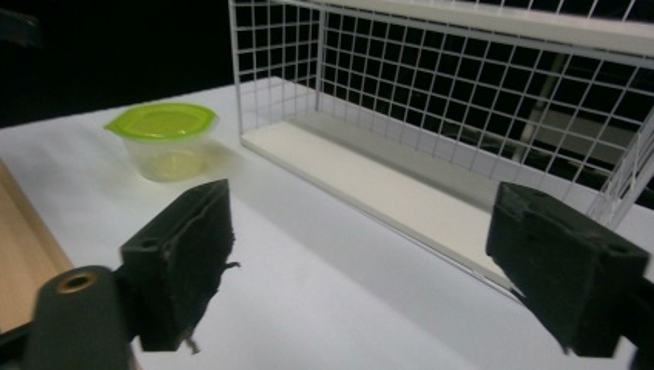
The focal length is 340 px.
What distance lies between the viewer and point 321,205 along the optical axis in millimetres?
359

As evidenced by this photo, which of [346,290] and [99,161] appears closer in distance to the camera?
[346,290]

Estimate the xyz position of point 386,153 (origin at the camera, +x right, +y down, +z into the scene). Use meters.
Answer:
(0.079, -0.041, 0.443)

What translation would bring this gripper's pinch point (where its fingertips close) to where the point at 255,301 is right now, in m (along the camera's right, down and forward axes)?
(-0.063, 0.082, 0.140)

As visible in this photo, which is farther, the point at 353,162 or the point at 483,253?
the point at 353,162

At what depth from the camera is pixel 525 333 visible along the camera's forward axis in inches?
9.65

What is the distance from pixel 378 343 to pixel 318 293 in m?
0.058

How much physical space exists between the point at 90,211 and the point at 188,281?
1.049ft

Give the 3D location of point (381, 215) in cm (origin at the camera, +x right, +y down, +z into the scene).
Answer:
(5.5, 3.0, 33.6)

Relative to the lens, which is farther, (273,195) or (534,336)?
(273,195)

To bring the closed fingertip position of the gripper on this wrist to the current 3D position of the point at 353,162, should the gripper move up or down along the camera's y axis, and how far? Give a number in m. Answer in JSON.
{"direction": "up", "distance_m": 0.034}

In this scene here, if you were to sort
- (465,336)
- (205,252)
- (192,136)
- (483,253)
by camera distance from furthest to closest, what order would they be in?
(192,136) > (483,253) > (465,336) > (205,252)

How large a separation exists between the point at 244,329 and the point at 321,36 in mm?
436

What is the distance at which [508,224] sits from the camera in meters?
0.084

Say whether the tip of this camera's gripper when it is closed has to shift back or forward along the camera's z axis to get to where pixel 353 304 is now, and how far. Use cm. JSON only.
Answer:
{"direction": "forward", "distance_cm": 14.4}

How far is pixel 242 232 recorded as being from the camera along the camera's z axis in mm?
316

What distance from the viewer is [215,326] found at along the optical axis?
0.233 m

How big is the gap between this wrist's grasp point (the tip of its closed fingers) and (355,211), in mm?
244

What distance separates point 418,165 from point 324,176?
0.125m

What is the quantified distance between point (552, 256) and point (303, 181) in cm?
33.6

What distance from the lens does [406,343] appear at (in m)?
0.233

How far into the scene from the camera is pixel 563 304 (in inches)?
2.63

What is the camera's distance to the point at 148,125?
0.351 m

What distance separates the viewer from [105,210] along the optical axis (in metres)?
0.326

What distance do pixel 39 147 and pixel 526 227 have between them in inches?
20.98

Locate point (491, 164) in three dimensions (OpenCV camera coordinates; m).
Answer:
(0.224, -0.028, 0.453)

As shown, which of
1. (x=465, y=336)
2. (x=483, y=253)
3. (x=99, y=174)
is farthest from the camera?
(x=99, y=174)
